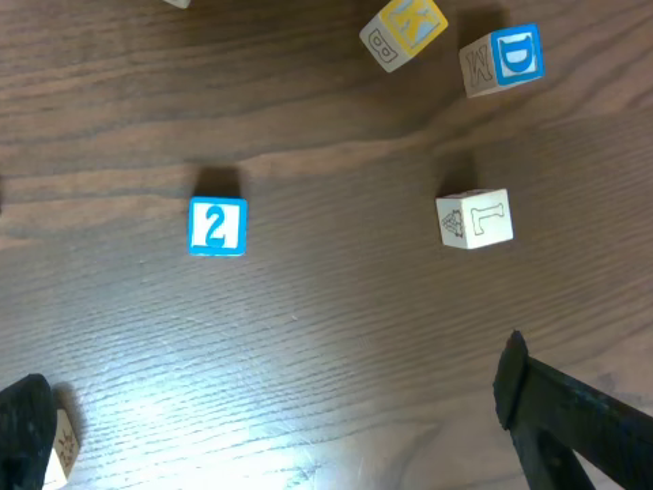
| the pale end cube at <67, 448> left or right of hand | Left |
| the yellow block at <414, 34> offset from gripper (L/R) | Right by 7.8 cm |
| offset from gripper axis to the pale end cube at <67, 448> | Left by 11.2 cm, then down by 13.5 cm |
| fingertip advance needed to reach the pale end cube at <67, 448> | 10.2 cm |
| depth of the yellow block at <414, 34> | 23.7 cm |
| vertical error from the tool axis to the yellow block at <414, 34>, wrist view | Up by 7.5 cm |
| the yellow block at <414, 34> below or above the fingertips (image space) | Above |
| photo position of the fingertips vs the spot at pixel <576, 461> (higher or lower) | Higher |
